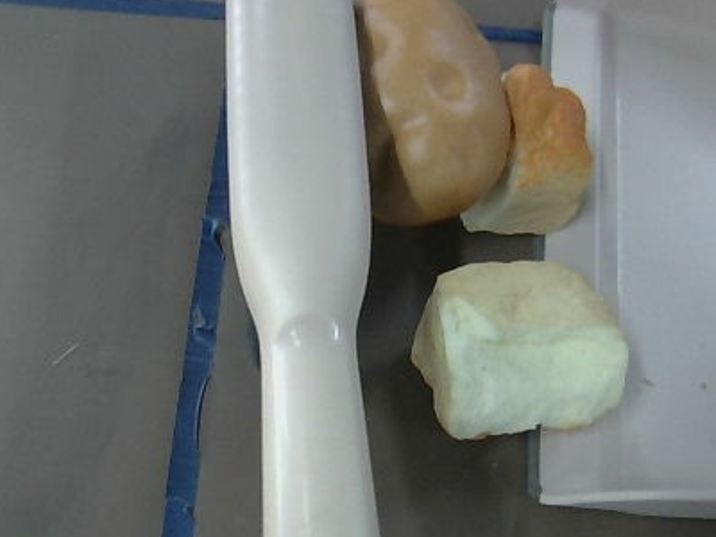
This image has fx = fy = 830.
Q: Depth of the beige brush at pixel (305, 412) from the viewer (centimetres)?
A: Roughly 17.1 centimetres.
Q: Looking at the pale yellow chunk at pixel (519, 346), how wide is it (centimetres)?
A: Around 6.5 centimetres, I'd say.
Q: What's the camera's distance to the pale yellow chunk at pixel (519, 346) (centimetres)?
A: Close to 24.4 centimetres.
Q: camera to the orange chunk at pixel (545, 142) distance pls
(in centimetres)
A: The orange chunk at pixel (545, 142) sits about 27.2 centimetres away.
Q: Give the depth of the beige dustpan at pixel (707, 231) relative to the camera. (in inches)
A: Somewhere near 12.2 inches.
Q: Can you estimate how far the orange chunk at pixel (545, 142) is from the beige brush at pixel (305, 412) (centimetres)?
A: Looks like 15.7 centimetres.
